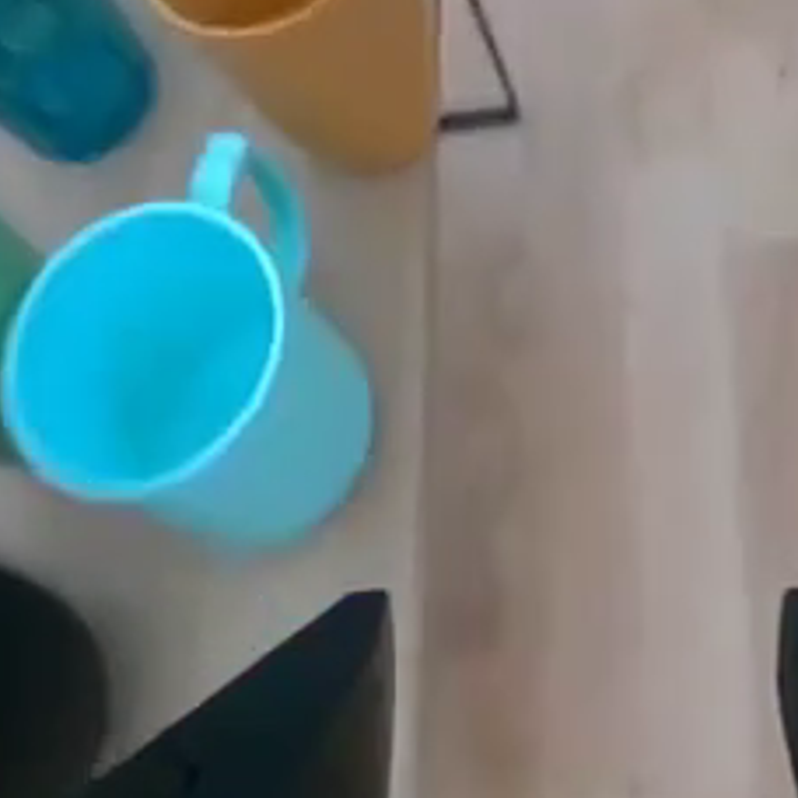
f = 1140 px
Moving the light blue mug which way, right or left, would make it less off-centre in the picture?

right

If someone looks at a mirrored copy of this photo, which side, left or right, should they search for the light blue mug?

right

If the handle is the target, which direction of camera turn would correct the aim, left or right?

left

